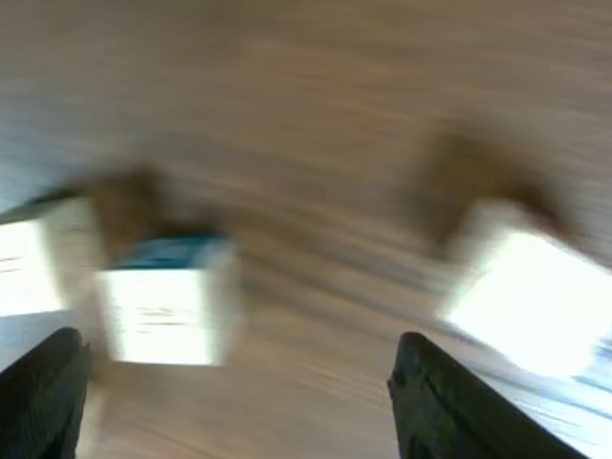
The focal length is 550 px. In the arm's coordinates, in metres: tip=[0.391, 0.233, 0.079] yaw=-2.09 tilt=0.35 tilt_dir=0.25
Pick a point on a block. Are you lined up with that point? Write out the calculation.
Block: pixel (541, 303)
Spot straight below the gripper: (304, 217)
Offset right in the image: about 0.064 m
Offset up in the image: about -0.009 m
Image right, in the arm's axes = (cos(yaw), sin(yaw)) = (cos(-2.09), sin(-2.09)) = (-0.496, -0.868)
Image up, in the arm's axes = (-sin(yaw), cos(yaw)) = (0.868, -0.496)
Move = offset right * image right + offset up * image up = 0.064 * (-0.496, -0.868) + (-0.009) * (0.868, -0.496) = (-0.040, -0.051) m
Goal = tip + move = (0.391, 0.233) + (-0.040, -0.051) = (0.351, 0.182) m
Length of the move = sqrt((-0.040)^2 + (-0.051)^2) = 0.065 m
Lined up (within 0.02 m)? 0.065 >= 0.02, so no
